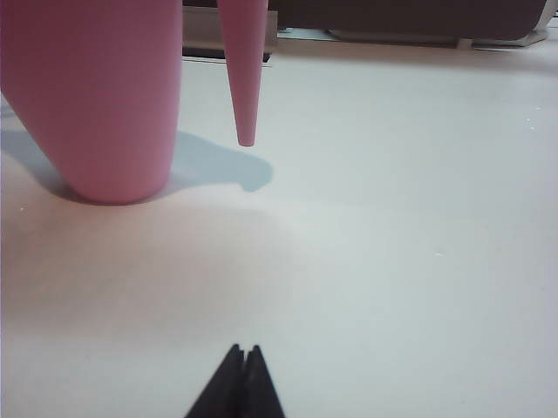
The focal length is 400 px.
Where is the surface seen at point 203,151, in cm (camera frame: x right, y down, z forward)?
(-8.2, -5.8, 40.7)

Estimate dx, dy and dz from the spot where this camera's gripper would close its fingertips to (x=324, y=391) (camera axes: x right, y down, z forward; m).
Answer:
(0.030, 0.059, 0.113)

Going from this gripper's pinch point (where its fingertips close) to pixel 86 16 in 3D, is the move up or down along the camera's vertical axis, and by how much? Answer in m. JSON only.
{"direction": "up", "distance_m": 0.144}

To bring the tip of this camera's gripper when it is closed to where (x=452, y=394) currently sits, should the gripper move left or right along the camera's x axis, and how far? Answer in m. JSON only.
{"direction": "right", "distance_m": 0.097}

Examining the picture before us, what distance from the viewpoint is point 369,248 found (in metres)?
0.295

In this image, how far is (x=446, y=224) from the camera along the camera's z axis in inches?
12.53

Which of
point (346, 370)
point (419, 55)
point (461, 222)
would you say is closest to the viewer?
point (346, 370)

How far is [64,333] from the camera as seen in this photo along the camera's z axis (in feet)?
0.770

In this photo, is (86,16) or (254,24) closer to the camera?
(86,16)

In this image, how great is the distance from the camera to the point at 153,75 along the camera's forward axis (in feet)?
0.877

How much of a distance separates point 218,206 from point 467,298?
0.651ft

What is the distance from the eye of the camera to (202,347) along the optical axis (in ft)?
0.748

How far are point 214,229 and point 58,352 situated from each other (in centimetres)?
12.9

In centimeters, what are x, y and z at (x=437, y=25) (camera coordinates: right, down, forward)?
(26.2, -31.1, 68.0)

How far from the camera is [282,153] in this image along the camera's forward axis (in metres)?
0.404

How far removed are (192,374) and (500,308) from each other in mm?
192

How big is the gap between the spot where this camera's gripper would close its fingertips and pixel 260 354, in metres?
0.134

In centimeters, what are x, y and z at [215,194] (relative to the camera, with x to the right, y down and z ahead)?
(-6.0, -1.1, 34.6)

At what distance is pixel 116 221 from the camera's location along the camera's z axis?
1.036ft

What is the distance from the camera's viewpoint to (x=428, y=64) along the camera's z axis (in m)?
0.631

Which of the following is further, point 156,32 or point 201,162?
point 201,162

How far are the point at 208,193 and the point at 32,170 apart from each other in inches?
6.79

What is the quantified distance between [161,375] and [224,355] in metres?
0.034

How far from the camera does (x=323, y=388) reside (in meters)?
0.210

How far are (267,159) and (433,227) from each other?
169 mm

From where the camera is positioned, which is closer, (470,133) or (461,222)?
(461,222)

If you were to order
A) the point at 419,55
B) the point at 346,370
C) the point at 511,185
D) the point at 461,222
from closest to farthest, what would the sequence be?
the point at 346,370, the point at 461,222, the point at 511,185, the point at 419,55
